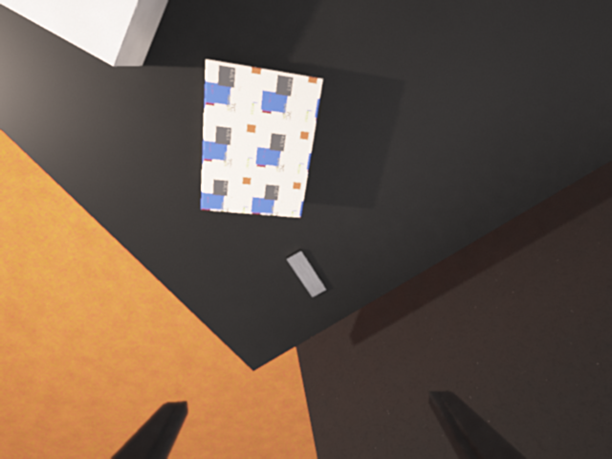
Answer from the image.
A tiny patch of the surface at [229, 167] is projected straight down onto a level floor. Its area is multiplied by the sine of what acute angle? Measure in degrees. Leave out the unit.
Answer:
90
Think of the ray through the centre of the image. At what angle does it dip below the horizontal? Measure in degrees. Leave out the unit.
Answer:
63
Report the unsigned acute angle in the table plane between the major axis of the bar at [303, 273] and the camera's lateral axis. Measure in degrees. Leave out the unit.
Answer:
62
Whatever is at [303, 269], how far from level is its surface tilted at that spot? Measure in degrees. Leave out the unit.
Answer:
0
